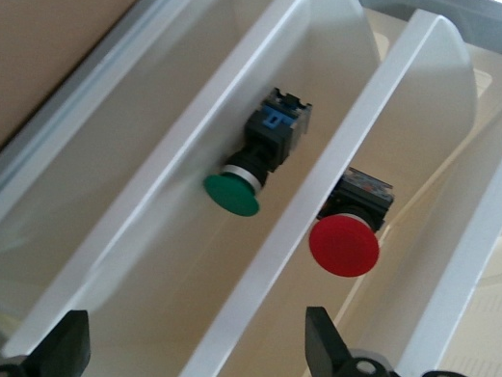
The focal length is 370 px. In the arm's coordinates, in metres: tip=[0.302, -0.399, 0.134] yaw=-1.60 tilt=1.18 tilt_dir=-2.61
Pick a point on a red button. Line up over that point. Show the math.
Red button: pixel (347, 234)
Going straight down, the gripper lands at: (122, 255)
Error right in the picture ≈ 0.084 m
Error up in the picture ≈ -0.017 m (as if seen from straight overhead; perspective puts the point's pixel above the landing spot)
Picture right, in the arm's axes = (cos(yaw), sin(yaw)) = (cos(-1.60), sin(-1.60)) = (-0.029, -1.000)
Picture up, in the arm's axes = (-sin(yaw), cos(yaw)) = (1.000, -0.029)
Move = error right * picture right + error up * picture up = 0.084 * (-0.029, -1.000) + (-0.017) * (1.000, -0.029) = (-0.019, -0.084) m
Goal = tip + move = (0.302, -0.399) + (-0.019, -0.084) = (0.283, -0.483) m
Distance to move = sqrt((-0.019)^2 + (-0.084)^2) = 0.086 m
Already lined up (within 0.02 m)? 0.086 >= 0.02, so no
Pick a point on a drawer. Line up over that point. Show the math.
Drawer: pixel (451, 133)
Going straight down, the gripper lands at: (122, 255)
Error right in the picture ≈ 0.182 m
Error up in the picture ≈ -0.011 m (as if seen from straight overhead; perspective puts the point's pixel above the landing spot)
Picture right, in the arm's axes = (cos(yaw), sin(yaw)) = (cos(-1.60), sin(-1.60)) = (-0.029, -1.000)
Picture up, in the arm's axes = (-sin(yaw), cos(yaw)) = (1.000, -0.029)
Move = error right * picture right + error up * picture up = 0.182 * (-0.029, -1.000) + (-0.011) * (1.000, -0.029) = (-0.016, -0.182) m
Goal = tip + move = (0.302, -0.399) + (-0.016, -0.182) = (0.286, -0.581) m
Distance to move = sqrt((-0.016)^2 + (-0.182)^2) = 0.183 m
Already lined up (within 0.02 m)? 0.183 >= 0.02, so no
